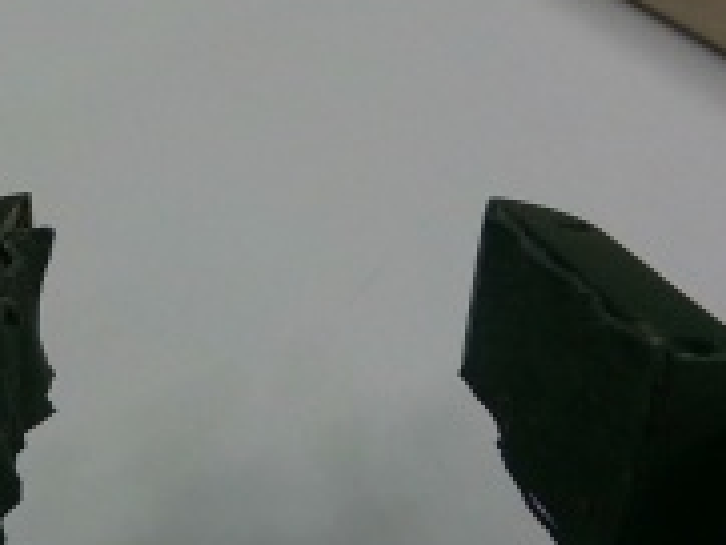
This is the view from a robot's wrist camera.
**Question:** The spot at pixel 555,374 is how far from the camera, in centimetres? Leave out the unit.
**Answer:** 9.3

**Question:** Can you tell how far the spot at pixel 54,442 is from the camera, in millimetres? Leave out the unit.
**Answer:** 187

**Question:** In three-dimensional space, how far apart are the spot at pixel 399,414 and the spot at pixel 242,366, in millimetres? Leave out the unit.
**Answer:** 37

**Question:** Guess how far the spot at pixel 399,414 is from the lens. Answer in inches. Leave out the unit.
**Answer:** 7.7

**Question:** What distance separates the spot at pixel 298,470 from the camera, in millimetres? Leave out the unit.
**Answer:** 186

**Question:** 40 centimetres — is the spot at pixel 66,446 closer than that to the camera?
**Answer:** Yes

